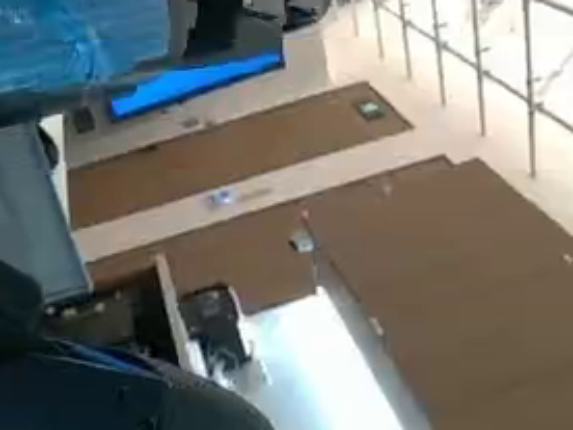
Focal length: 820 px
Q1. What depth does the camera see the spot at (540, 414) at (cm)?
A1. Around 281 centimeters.

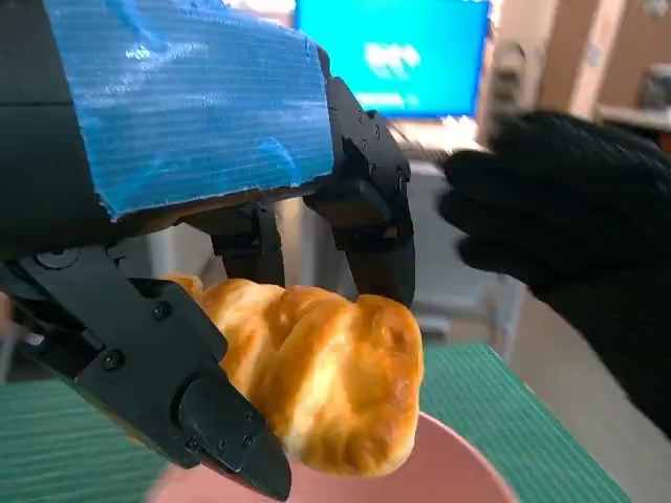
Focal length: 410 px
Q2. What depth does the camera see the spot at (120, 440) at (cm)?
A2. Around 35 centimeters.

